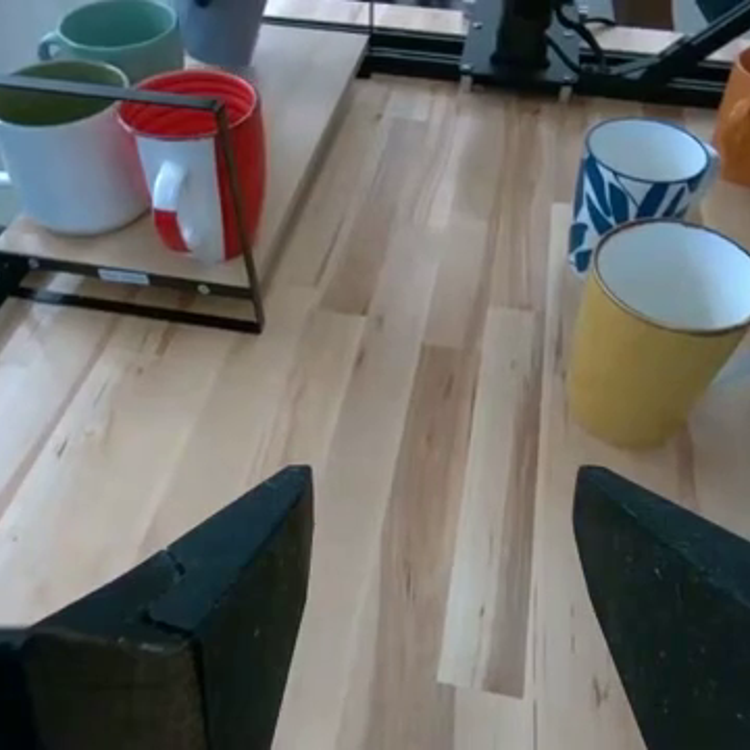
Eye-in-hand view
* **the yellow mug near (676, 292) width, estimated:** 128 mm.
* **spatial distance the black-framed rack near (15, 263) to the red mug near (182, 157):** 194 mm.
* **depth at the yellow mug near (676, 292):** 407 mm.
* **the black-framed rack near (15, 263) range from camera:** 495 mm.
